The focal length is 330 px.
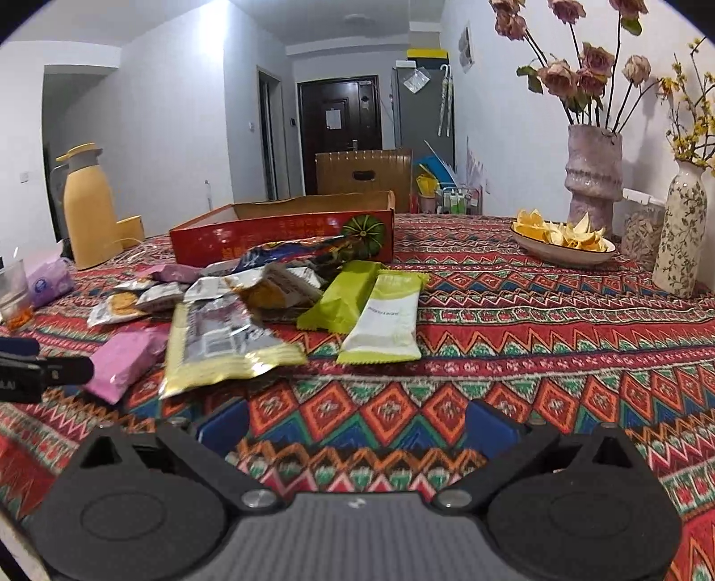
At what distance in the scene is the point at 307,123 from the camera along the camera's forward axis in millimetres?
4162

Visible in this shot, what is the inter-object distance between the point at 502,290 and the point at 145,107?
355.1 cm

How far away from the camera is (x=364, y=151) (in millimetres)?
1215

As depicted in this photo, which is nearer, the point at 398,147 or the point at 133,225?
the point at 133,225

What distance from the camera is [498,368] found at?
0.214 meters

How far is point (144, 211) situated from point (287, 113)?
2.330 metres

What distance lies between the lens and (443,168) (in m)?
2.349

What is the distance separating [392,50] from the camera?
3.463 m

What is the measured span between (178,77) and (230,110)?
0.685 m

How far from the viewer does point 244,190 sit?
2.849 metres

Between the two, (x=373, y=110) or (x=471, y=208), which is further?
(x=373, y=110)

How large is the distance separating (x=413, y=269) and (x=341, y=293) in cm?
14.3

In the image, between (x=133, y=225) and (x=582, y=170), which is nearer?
(x=582, y=170)

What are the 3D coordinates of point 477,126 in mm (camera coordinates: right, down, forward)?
(764, -1276, 1789)

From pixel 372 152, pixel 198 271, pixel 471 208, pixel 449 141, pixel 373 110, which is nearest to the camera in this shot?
pixel 198 271

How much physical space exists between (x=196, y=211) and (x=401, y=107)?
6.933 ft

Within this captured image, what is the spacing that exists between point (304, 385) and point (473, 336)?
136 millimetres

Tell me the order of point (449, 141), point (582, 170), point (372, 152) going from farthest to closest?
point (449, 141)
point (372, 152)
point (582, 170)

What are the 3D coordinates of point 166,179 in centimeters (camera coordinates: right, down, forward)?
(-183.8, -136.7, 256.2)

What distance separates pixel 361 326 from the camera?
23.8 centimetres

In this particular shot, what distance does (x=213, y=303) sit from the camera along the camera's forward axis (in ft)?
0.952

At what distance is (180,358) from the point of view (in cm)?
19.9

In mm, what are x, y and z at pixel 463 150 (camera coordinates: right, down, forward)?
(827, -1367, 2293)
